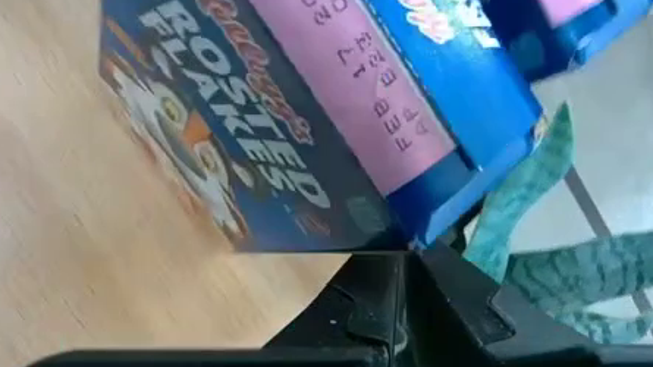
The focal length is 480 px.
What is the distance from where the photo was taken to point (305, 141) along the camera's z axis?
3.18 inches

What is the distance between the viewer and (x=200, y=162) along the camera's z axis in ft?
0.44

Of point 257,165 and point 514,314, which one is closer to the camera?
point 514,314

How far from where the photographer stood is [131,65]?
12.6 cm

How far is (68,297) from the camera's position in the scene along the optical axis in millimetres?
160

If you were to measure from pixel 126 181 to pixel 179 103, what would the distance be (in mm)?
67

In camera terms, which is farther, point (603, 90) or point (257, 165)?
point (603, 90)

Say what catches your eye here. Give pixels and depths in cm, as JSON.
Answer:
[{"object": "blue boxes", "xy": [276, 115], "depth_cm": 8.3}]

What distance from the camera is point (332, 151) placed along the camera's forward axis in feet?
0.25

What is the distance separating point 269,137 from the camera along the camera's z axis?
0.296 feet

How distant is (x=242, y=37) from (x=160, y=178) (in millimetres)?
112

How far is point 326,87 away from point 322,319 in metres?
0.03

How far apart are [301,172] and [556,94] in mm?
1721

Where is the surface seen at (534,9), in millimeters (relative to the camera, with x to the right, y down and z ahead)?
(42, -35, 93)

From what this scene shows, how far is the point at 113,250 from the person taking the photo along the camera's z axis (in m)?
0.17

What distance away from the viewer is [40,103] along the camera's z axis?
16.4 cm

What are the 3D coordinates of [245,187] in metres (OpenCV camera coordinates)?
(-0.019, 0.001, 0.117)

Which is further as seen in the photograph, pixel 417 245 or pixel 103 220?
pixel 103 220
